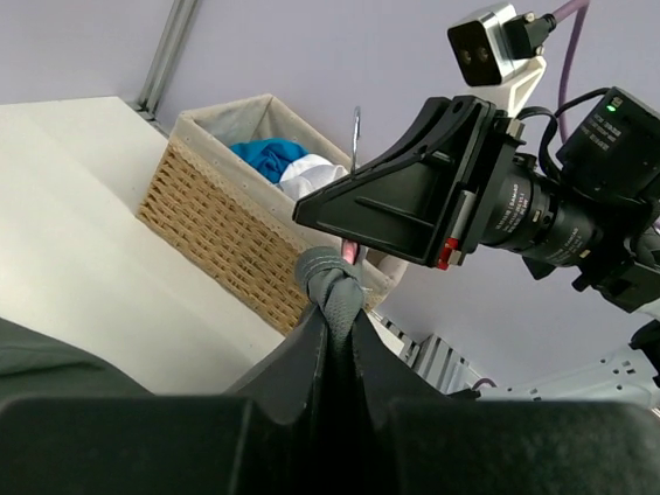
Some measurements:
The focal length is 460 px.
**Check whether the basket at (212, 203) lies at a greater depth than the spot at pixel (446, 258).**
Yes

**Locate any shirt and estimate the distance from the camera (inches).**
(332, 281), 5.5 in

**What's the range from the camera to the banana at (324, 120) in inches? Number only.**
Not found

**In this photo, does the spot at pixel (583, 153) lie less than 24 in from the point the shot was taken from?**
Yes

